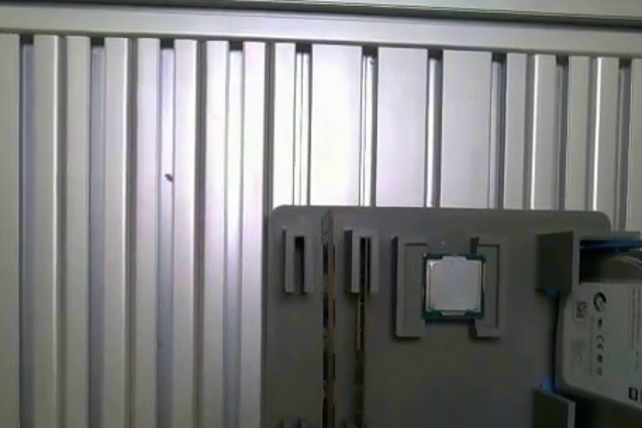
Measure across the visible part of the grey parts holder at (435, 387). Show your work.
Real size ≈ 17.1 cm
Edge pixels: (264, 358), (550, 364)
Size in pixels = √((550 − 264)² + (364 − 358)²) = 286 px
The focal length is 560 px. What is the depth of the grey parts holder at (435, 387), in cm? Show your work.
Distance from the camera = focal length × real size / size in pixels = 560 × 17.1 / 286 = 33.5 cm
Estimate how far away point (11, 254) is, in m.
0.318
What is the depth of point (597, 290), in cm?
28.8
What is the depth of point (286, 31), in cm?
32.3
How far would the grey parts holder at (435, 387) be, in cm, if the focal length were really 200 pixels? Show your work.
Distance from the camera = focal length × real size / size in pixels = 200 × 17.1 / 286 = 12.0 cm
